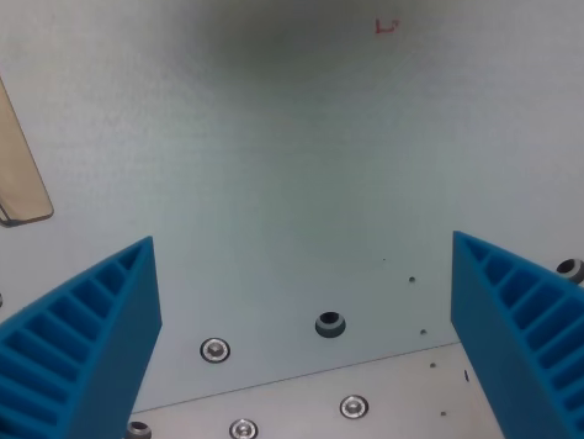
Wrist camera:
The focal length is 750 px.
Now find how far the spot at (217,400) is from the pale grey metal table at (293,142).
About 14.5 centimetres.
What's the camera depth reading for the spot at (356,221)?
About 34.6 centimetres.
